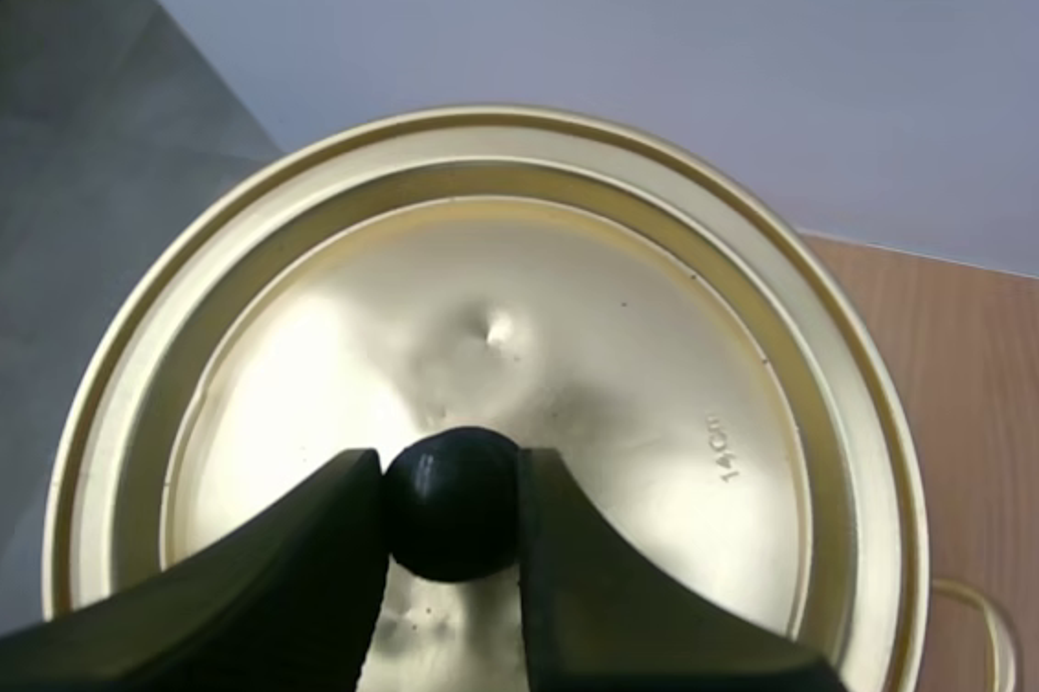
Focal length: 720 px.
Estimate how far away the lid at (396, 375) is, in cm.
13.5
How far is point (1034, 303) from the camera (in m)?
0.356
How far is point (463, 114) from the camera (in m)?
0.148
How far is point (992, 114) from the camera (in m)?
0.277
